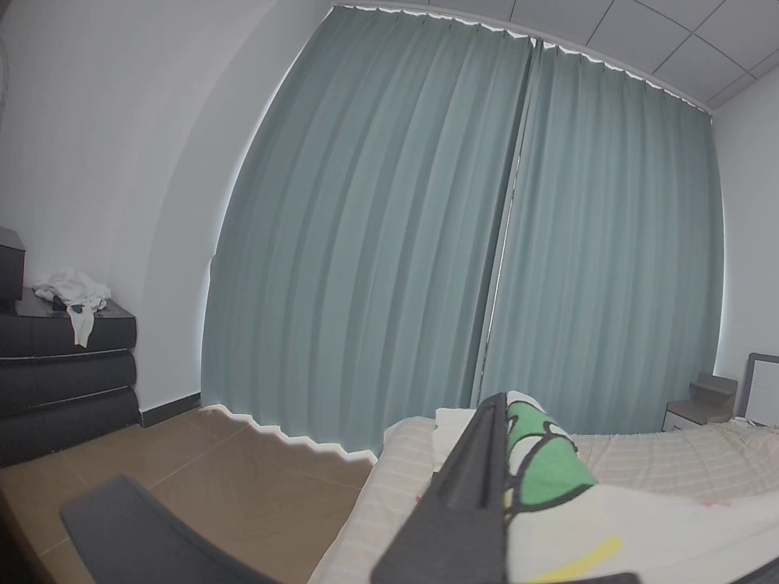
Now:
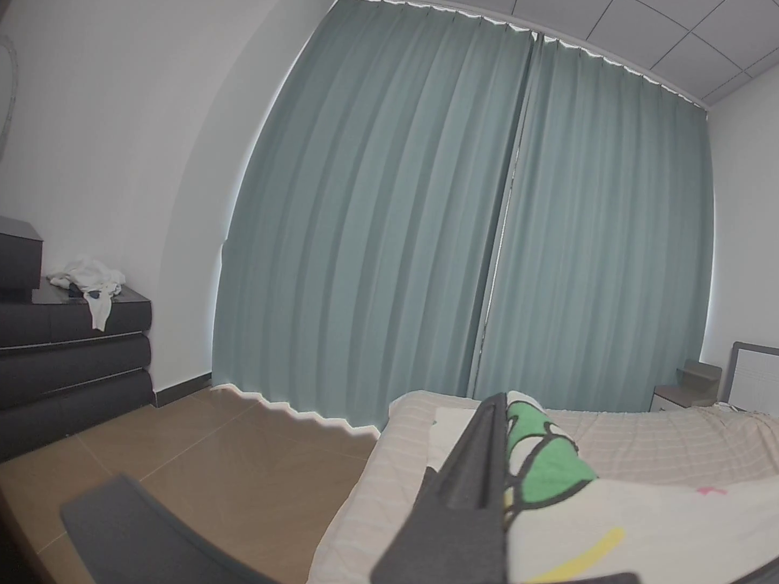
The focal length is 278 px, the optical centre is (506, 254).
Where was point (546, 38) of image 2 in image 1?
[546, 44]
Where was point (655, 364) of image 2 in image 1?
[667, 381]
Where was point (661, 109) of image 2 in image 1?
[664, 114]
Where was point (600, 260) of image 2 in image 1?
[607, 273]
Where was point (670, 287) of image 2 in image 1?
[681, 299]
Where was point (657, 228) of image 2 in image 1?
[666, 237]
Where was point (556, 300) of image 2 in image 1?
[562, 317]
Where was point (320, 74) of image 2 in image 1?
[313, 84]
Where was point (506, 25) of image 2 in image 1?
[504, 32]
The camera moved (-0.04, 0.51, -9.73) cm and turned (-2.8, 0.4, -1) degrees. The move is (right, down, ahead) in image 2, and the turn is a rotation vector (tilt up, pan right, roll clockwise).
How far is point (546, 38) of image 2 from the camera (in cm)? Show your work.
Same point in image 1: (546, 44)
Lens distortion: too large to triangulate
Estimated depth ≈ 181.6 cm
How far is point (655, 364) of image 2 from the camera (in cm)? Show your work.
Same point in image 1: (667, 381)
Lens distortion: too large to triangulate
Estimated depth ≈ 174.5 cm
